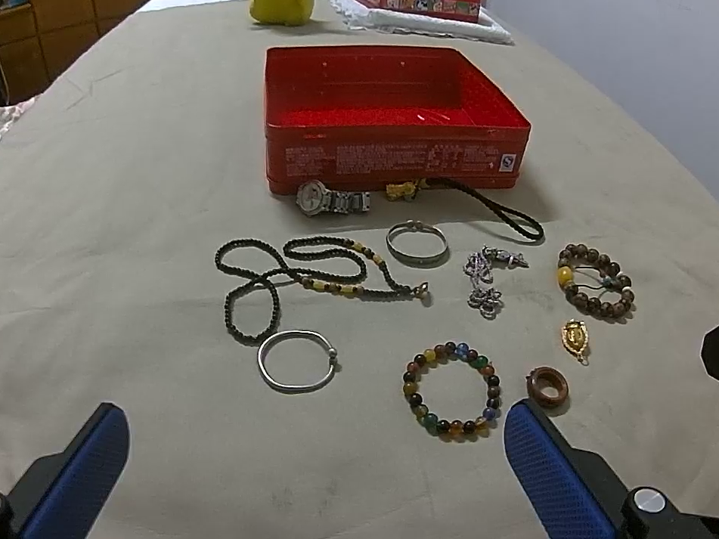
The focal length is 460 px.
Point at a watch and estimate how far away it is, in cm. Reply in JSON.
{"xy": [330, 199], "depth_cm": 38.4}
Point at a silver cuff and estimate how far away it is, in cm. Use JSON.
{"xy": [416, 243], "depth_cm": 36.6}
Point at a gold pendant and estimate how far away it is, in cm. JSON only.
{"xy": [577, 341], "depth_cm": 28.6}
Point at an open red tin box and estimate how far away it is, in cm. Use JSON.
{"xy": [394, 131], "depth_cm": 37.8}
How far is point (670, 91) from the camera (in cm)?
97.5
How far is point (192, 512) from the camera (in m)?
0.213
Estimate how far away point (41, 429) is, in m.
0.240
